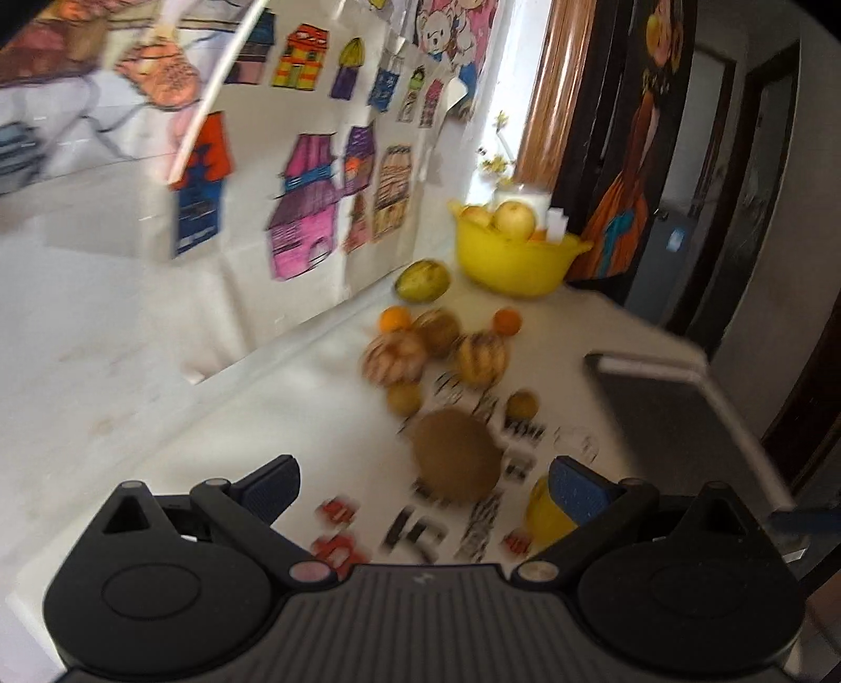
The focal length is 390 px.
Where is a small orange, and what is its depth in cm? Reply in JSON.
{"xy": [395, 319], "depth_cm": 37.2}
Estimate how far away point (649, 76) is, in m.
0.746
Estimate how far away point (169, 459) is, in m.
0.201
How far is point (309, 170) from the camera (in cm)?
24.9
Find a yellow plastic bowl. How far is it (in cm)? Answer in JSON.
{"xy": [515, 269], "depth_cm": 50.1}
